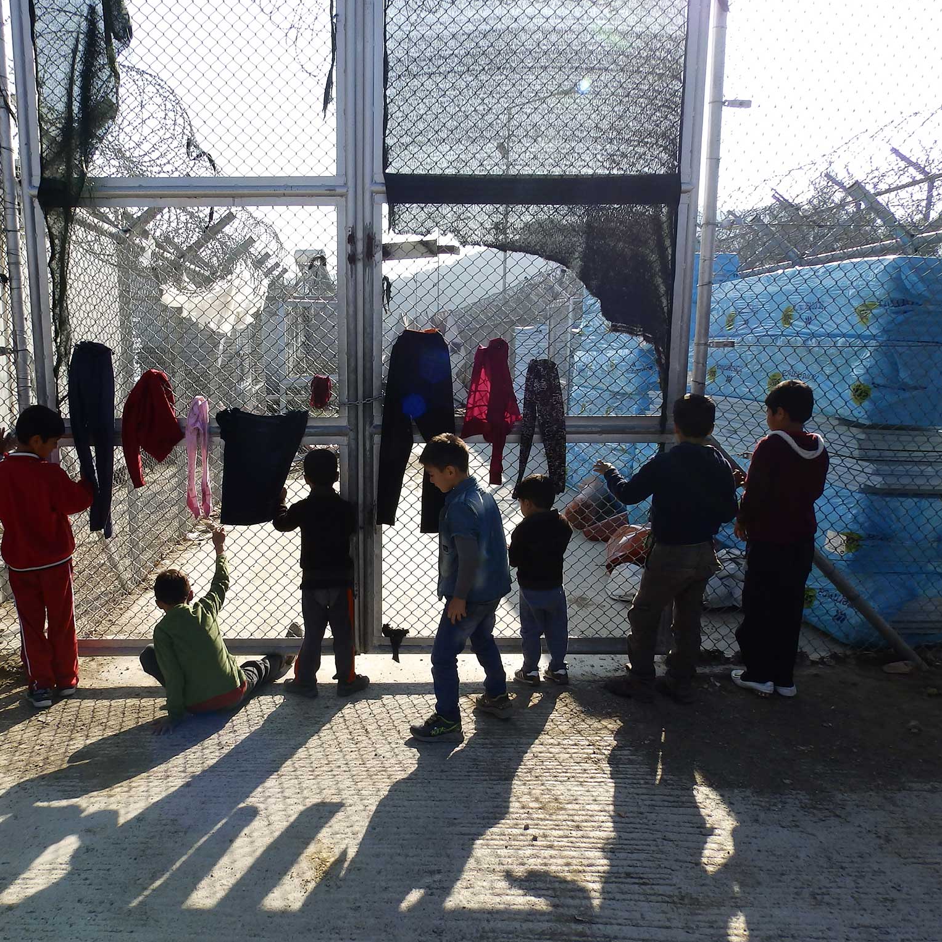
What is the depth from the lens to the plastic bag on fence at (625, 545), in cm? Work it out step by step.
Opposite edges: (648, 527), (608, 572)
Actual size parallel to the image plane ~ 39.1 cm
Size in pixels = sqrt((648 - 608)**2 + (572 - 527)**2) = 60 px
Focal length ~ 750 px
Depth = focal length * actual size / size in pixels = 750 * 39.1 / 60 = 488.8 cm
